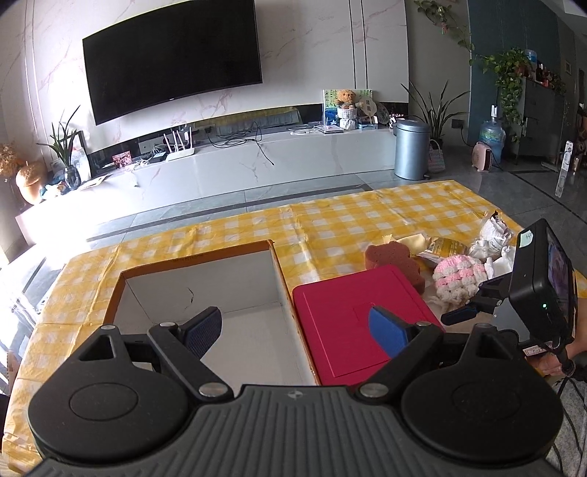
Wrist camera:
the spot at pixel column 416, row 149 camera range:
1.57 metres
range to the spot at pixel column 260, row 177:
1.68 metres
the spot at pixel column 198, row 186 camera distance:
1.62 metres
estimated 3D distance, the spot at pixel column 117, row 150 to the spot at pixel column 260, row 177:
1.08 metres
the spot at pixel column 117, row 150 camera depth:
1.58 metres
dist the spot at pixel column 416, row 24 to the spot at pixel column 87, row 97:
2.46 metres
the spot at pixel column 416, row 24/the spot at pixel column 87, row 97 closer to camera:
the spot at pixel column 87, row 97
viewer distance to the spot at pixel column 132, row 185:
1.50 metres
